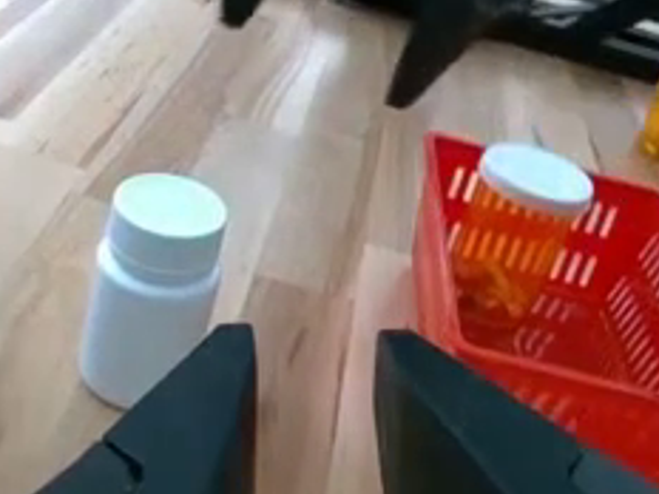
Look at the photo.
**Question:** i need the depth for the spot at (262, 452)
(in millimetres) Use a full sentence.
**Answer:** The spot at (262, 452) is at a depth of 303 mm.

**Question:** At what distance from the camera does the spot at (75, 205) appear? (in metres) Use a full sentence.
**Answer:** The distance between the lens and the spot at (75, 205) is 0.387 m.

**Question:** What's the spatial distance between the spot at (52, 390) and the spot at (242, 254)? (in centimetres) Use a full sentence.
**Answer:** As the crow flies, the spot at (52, 390) to the spot at (242, 254) is 11.7 cm.

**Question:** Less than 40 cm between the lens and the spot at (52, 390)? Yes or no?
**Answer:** Yes

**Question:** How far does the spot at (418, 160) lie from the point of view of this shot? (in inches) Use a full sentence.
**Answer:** The camera sees the spot at (418, 160) at a depth of 20.1 in.

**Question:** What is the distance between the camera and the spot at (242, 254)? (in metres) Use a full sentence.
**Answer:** The estimated depth of the spot at (242, 254) from the camera is 0.391 m.

